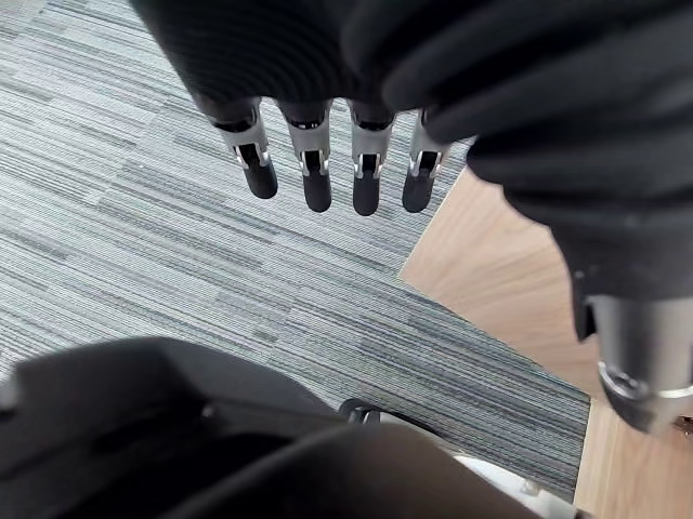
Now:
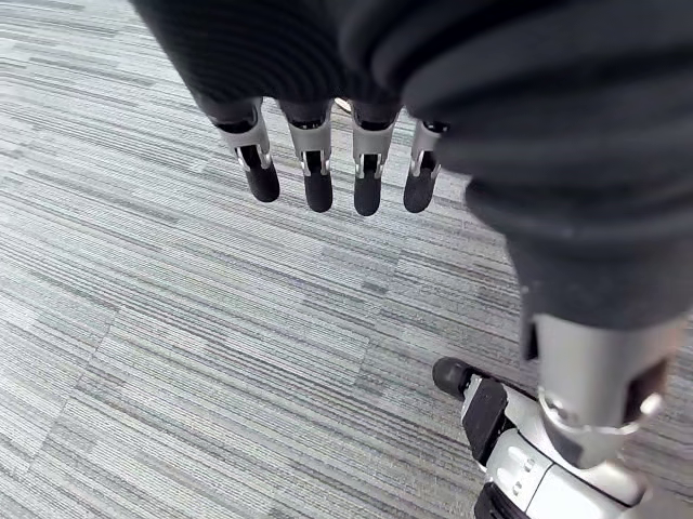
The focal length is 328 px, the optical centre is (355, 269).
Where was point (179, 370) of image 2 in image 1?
hidden
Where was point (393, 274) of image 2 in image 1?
[284, 322]
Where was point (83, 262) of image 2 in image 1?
out of view
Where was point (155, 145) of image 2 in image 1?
[47, 169]
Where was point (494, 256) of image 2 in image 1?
[379, 308]
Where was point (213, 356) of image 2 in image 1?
hidden
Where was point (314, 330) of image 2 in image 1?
hidden
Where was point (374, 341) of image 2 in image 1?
hidden
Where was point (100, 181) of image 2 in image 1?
out of view
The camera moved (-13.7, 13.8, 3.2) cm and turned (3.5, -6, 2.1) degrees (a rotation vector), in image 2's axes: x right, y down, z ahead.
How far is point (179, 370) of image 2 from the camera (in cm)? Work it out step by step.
Same point in image 1: hidden, so can't triangulate
Depth by eye ~ 58.0 cm
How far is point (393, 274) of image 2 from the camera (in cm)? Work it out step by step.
Same point in image 1: (284, 322)
Lens distortion: small
Without the rotation = (284, 322) rotated by (-3.5, 6, -2.1) degrees = (321, 344)
Shift in x = 321 - 393 = -72 px
Pixels from centre = 321 - 355 = -34 px
Depth = (focal length * move right - pixels from centre * move ahead) / shift = (328 * (-13.7) - (-34) * 3.2) / (-72) = (-4493.6 - (-108.8)) / (-72) = -4384.8 / (-72) = 60.9 cm
